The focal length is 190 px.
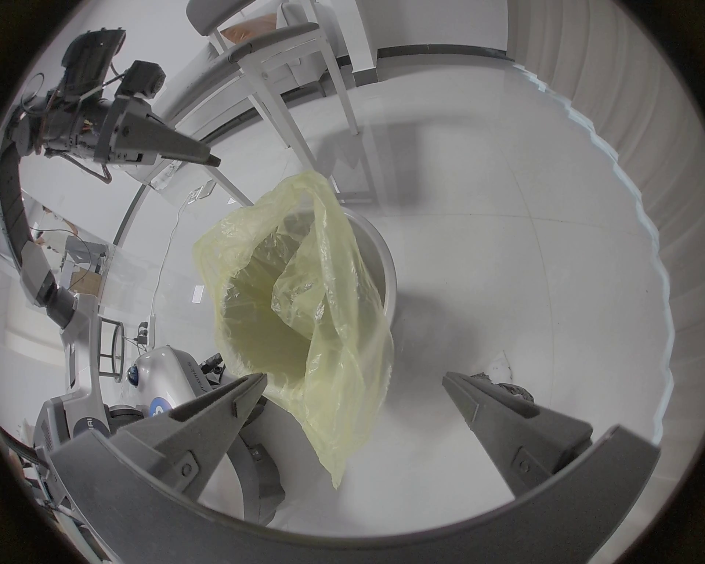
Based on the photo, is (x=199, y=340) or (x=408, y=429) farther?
(x=199, y=340)

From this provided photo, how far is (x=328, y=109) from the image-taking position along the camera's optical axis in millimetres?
783

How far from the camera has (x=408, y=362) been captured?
0.357 meters

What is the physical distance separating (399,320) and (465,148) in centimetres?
57.8

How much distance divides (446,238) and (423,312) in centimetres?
18.2

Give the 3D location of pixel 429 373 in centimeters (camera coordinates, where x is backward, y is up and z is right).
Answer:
(-33.9, -18.0, 15.2)

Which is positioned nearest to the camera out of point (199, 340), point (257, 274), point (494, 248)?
point (257, 274)

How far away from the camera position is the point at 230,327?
8.42 inches

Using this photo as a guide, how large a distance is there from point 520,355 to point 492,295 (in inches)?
5.49

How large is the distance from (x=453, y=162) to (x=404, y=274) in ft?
1.285

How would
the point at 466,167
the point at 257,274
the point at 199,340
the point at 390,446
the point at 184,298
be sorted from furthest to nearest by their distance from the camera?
the point at 184,298 → the point at 199,340 → the point at 466,167 → the point at 390,446 → the point at 257,274

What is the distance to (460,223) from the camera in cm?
41.1

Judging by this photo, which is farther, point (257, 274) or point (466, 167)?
point (466, 167)

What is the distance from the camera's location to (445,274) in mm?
387

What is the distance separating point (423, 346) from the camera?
0.358 metres

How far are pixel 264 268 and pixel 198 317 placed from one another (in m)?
0.562

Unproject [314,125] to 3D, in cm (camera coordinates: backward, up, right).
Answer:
(-75.1, 75.3, -18.0)

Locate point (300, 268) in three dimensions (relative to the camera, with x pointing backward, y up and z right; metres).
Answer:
(-0.163, 0.012, -0.045)

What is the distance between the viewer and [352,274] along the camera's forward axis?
3.65 inches

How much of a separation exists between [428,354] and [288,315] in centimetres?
30.5

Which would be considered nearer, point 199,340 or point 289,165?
point 199,340

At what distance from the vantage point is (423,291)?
39.1 centimetres

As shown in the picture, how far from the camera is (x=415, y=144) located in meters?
0.534
